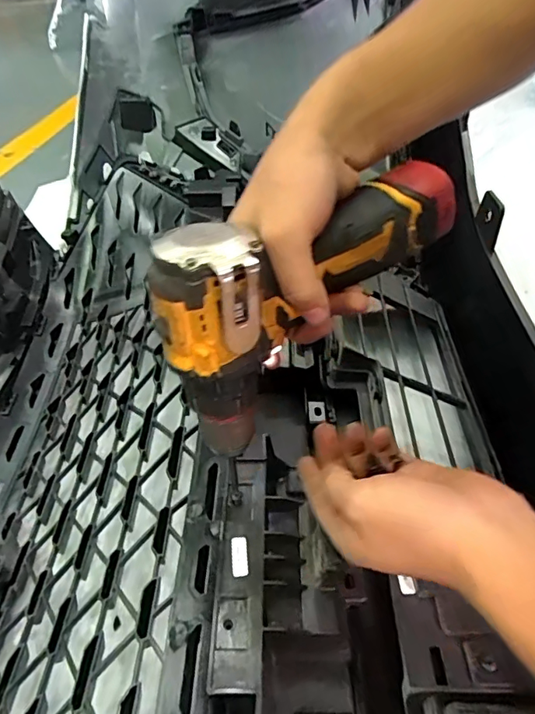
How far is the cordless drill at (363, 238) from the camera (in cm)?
31.2
